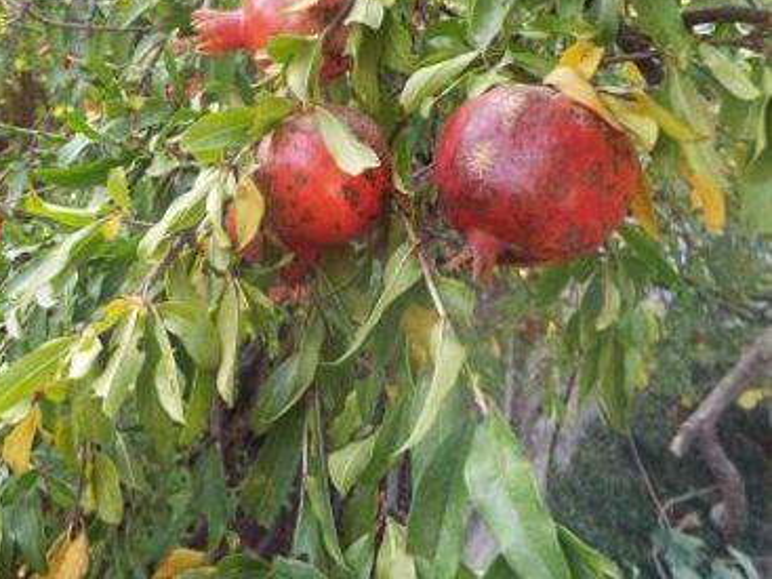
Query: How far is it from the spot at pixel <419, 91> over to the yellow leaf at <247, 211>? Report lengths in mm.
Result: 91
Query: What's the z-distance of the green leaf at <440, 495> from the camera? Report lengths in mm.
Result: 627
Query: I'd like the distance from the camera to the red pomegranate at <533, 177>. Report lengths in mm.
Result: 656
